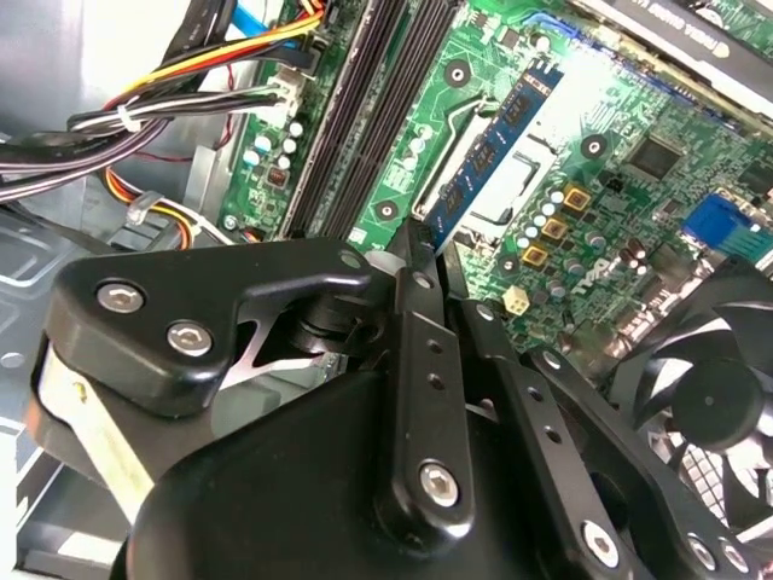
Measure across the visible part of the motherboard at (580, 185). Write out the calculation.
Physical size ~ 23.3 cm
Endpoints: (297, 70), (765, 260)
Size in pixels = sqrt((765 - 297)**2 + (260 - 70)**2) = 505 px
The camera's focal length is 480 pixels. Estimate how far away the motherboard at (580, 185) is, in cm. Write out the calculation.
Distance from the camera = focal length * physical size / size in pixels = 480 * 23.3 / 505 = 22.1 cm
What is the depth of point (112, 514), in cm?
22.5
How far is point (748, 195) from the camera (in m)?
0.24
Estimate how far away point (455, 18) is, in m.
0.20
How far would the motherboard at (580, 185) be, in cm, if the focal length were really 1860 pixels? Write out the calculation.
Distance from the camera = focal length * physical size / size in pixels = 1860 * 23.3 / 505 = 85.8 cm
